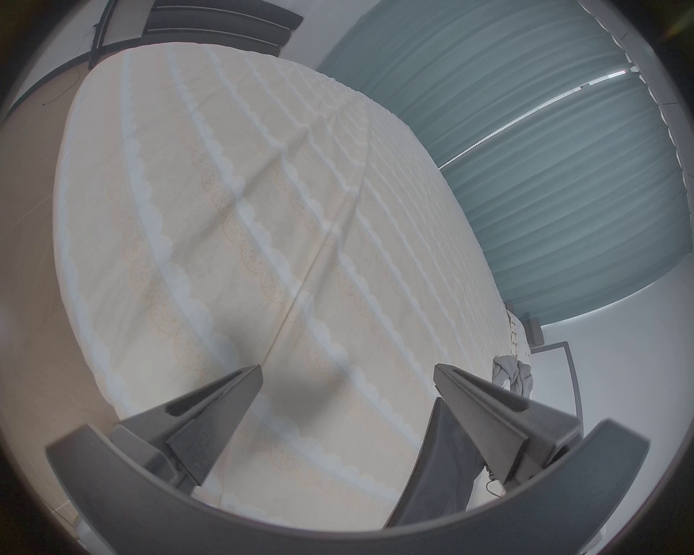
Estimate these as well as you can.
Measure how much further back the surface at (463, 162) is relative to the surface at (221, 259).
1027 mm

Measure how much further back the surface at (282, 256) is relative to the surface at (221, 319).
46 mm

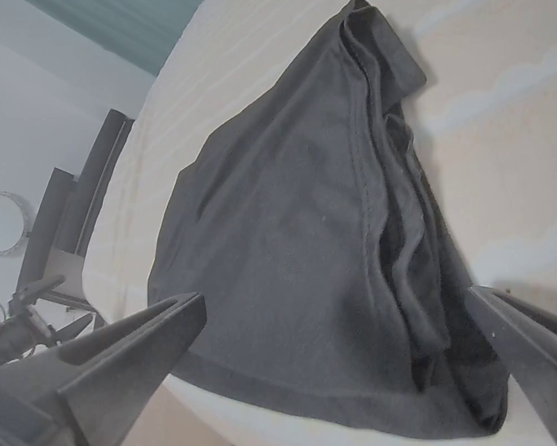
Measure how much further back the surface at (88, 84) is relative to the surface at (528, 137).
1918 mm

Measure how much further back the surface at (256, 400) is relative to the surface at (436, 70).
37 mm

